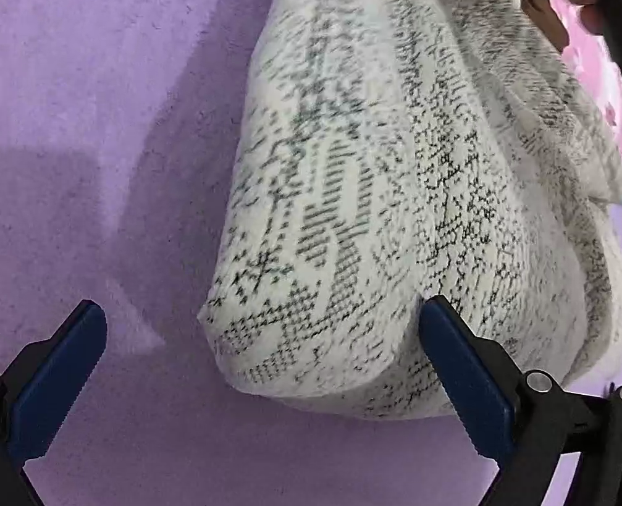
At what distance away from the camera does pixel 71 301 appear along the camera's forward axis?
117mm

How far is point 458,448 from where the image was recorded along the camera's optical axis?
0.234 m

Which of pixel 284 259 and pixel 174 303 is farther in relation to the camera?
pixel 174 303

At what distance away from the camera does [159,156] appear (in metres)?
0.146

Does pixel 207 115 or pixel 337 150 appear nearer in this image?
pixel 337 150

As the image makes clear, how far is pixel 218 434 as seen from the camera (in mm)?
143

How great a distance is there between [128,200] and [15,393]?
94mm

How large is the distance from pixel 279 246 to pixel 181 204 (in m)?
0.078

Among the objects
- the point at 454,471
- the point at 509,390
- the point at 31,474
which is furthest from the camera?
the point at 454,471

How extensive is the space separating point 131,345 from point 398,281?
9.8 cm

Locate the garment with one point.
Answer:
(388,183)

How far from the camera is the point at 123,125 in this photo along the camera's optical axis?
5.35 inches

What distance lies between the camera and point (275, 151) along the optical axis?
0.323ft

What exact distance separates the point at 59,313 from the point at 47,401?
0.190ft

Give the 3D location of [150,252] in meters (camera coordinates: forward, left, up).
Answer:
(0.139, 0.063, -0.001)

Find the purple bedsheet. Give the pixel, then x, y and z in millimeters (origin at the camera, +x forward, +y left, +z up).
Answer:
(16,108), at (108, 116, 54)

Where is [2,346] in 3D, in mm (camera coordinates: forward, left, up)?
(98, 105, -39)

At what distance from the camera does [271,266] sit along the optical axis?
88mm

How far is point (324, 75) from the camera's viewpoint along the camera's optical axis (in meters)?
0.108
